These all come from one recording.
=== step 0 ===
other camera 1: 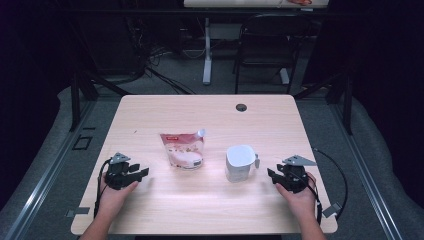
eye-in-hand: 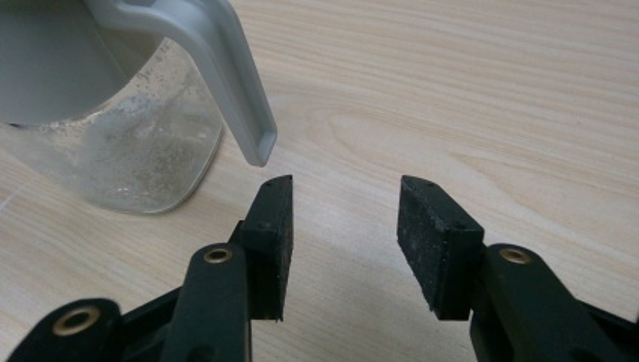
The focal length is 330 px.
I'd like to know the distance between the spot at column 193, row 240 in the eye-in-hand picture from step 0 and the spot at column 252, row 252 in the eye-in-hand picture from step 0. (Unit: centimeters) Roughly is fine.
9 centimetres.
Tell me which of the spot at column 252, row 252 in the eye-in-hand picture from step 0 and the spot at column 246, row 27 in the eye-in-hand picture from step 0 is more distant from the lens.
The spot at column 246, row 27 in the eye-in-hand picture from step 0.
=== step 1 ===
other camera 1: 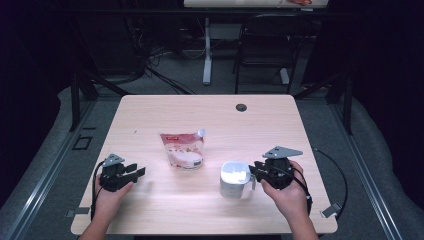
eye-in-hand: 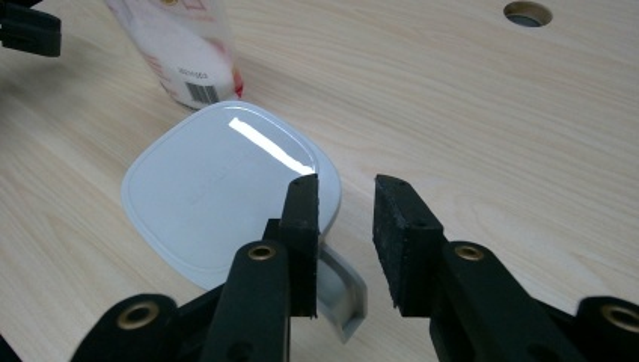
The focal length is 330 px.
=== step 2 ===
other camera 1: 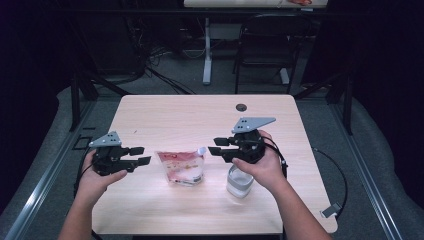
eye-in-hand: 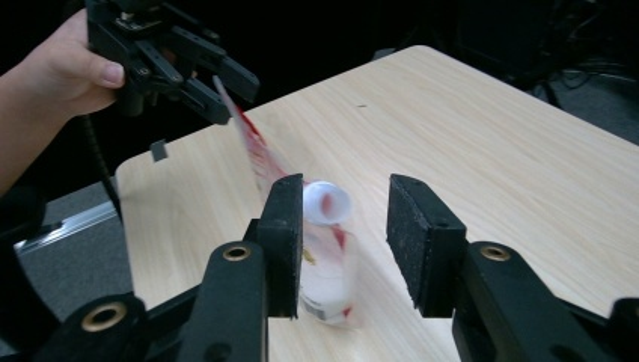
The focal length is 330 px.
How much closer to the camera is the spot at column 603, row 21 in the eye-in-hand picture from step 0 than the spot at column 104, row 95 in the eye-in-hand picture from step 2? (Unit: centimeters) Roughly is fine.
9 centimetres.
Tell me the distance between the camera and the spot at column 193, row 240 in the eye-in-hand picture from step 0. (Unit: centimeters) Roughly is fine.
15 centimetres.
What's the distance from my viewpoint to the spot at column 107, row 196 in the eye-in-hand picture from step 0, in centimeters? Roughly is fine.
16 centimetres.
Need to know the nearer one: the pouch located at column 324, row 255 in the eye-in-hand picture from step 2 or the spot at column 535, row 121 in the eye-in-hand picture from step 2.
The pouch located at column 324, row 255 in the eye-in-hand picture from step 2.
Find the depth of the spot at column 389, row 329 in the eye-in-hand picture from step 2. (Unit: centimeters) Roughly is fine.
29 centimetres.
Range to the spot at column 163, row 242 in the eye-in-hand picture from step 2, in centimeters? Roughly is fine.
38 centimetres.
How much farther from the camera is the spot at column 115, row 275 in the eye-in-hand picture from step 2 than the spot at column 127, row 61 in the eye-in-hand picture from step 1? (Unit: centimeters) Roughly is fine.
69 centimetres.
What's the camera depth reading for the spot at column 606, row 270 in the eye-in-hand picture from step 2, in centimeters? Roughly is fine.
30 centimetres.
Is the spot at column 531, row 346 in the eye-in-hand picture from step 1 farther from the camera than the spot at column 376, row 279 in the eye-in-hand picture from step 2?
Nope.
